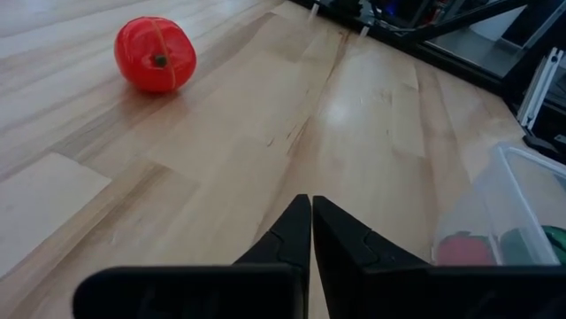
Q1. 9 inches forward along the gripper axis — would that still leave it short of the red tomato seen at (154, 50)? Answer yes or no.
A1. no

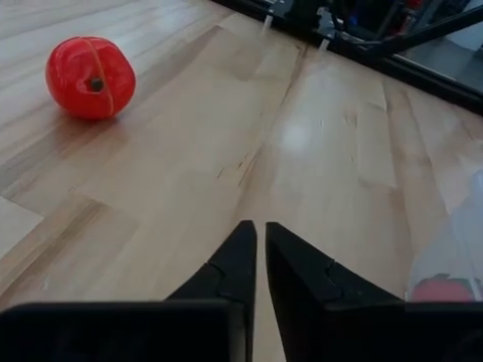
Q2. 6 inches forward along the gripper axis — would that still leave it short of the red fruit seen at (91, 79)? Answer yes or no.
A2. no

